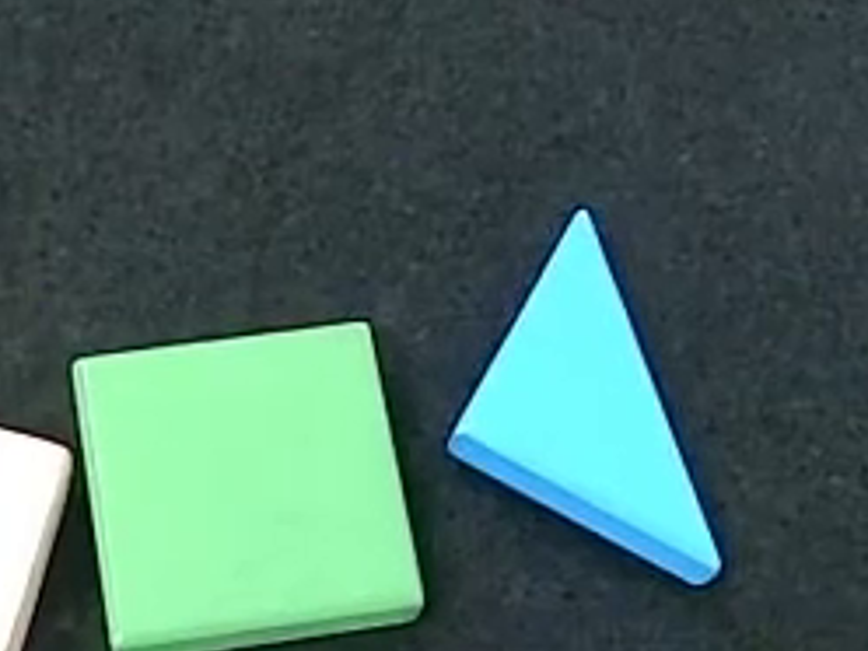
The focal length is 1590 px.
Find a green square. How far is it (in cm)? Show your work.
Position in the image: (243, 488)
Edges: (91, 513), (395, 467)
Span in pixels = sqrt((395 - 91)^2 + (513 - 467)^2) = 307 px
Actual span ≈ 3.5 cm
Distance from the camera = focal length * actual span / span in pixels = 1590 * 3.5 / 307 = 18.1 cm
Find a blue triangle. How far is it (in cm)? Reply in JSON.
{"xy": [565, 421], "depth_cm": 18.5}
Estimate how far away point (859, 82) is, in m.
0.212
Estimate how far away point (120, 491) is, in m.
0.179
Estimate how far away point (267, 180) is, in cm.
20.3
